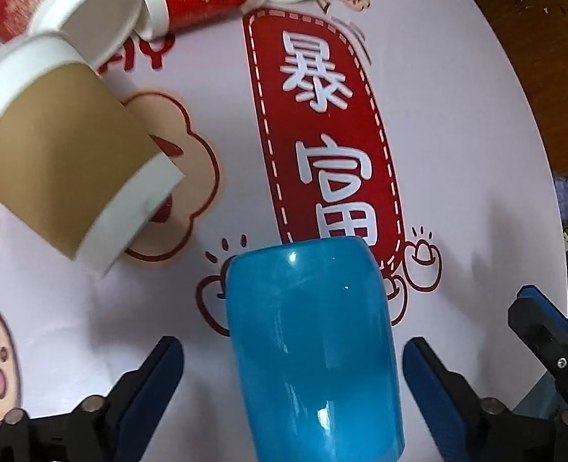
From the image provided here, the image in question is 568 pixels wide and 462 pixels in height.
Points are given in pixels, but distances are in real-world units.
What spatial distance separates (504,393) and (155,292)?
348 millimetres

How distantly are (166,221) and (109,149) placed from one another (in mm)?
61

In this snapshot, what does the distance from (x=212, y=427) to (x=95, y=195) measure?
4.79 inches

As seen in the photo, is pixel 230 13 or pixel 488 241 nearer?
pixel 230 13

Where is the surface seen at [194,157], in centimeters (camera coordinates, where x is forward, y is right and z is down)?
(15.2, -4.6, -3.8)

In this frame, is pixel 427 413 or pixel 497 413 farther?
pixel 427 413

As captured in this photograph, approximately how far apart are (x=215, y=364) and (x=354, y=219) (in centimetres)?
11.4

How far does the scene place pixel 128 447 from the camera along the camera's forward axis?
0.06 meters

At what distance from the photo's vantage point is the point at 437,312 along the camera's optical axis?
203 mm

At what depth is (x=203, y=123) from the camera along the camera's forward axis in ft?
0.52

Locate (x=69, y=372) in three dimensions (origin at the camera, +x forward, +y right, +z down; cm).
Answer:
(10.8, -10.2, 6.3)

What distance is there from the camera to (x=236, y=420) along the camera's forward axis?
135 mm

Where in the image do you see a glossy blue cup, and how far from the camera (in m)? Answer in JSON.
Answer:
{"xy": [316, 359], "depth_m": 0.099}

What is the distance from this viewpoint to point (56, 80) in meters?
0.07

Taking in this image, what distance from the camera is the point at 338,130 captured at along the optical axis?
19.2cm

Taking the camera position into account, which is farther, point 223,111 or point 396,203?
point 396,203

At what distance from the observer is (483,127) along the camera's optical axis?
0.29 metres

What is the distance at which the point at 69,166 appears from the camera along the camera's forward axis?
77 millimetres
